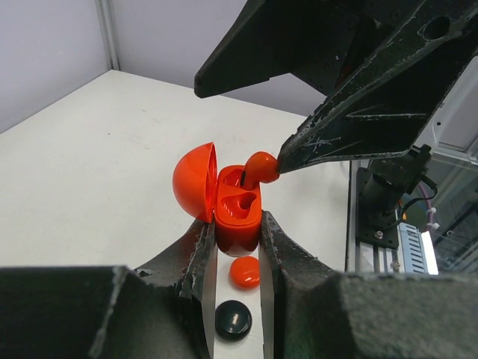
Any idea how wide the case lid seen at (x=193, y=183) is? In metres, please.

0.020 m or so.

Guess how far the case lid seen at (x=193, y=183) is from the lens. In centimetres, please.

It's roughly 11.8 cm from the lens.

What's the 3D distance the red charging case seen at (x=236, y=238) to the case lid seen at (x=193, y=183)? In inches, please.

Roughly 1.1 in in a straight line.

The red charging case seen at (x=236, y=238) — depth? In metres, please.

The depth is 0.122 m.

